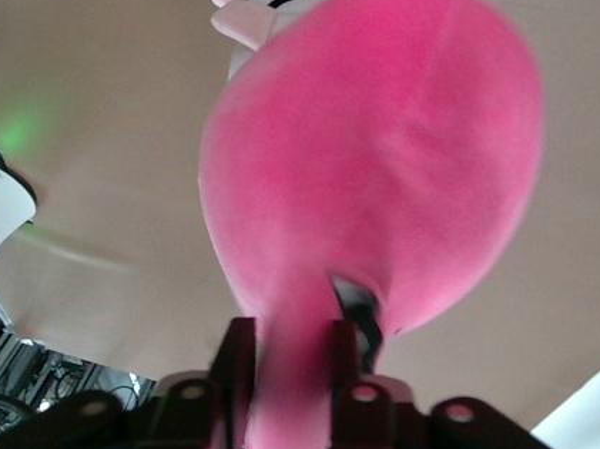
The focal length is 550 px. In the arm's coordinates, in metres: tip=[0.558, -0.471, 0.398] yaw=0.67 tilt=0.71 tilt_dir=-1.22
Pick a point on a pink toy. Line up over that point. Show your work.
Pink toy: pixel (371, 146)
Going straight down, the gripper lands at: (291, 376)
Offset right in the picture ≈ 0.012 m
Offset up in the picture ≈ 0.048 m
Picture right, in the arm's axes = (cos(yaw), sin(yaw)) = (cos(0.67), sin(0.67)) = (0.784, 0.621)
Picture up, in the arm's axes = (-sin(yaw), cos(yaw)) = (-0.621, 0.784)
Move = offset right × picture right + offset up × picture up = 0.012 × (0.784, 0.621) + 0.048 × (-0.621, 0.784) = (-0.020, 0.045) m
Target = tip + move = (0.558, -0.471) + (-0.020, 0.045) = (0.538, -0.426) m
Distance to move = √((-0.020)² + 0.045²) = 0.049 m
Lined up before the move (within 0.02 m)? 0.049 ≥ 0.02, so no
